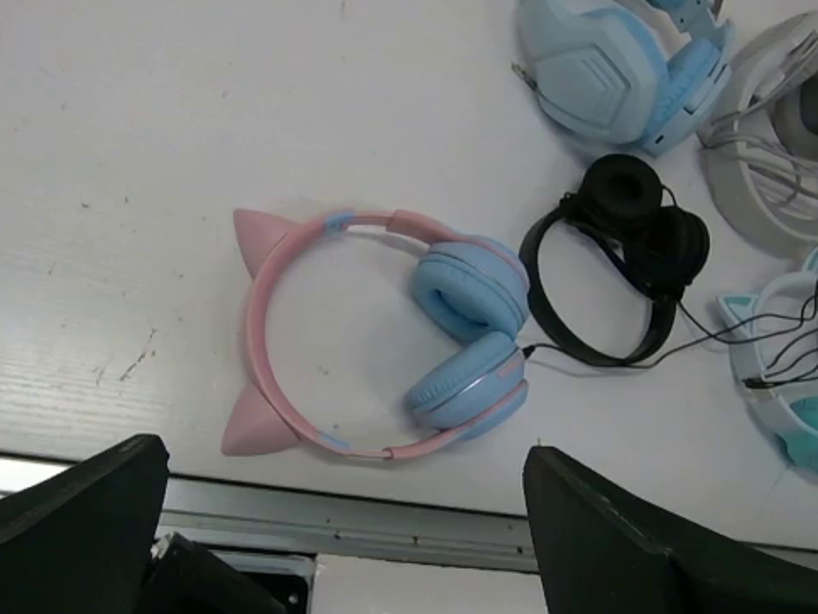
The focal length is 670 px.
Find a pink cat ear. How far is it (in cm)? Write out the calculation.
Position in the image: (261, 229)
Edges: (234, 219), (271, 248)
Apparent span = sqrt((271 - 234)^2 + (248 - 219)^2) = 47 px
Real span ≈ 3.3 cm
Distance = focal length * real span / apparent span = 670 * 3.3 / 47 = 47.0 cm
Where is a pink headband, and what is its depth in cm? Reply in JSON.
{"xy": [264, 423], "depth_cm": 43.8}
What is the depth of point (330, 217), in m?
0.455
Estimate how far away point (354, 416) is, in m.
0.476
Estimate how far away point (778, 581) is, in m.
0.071
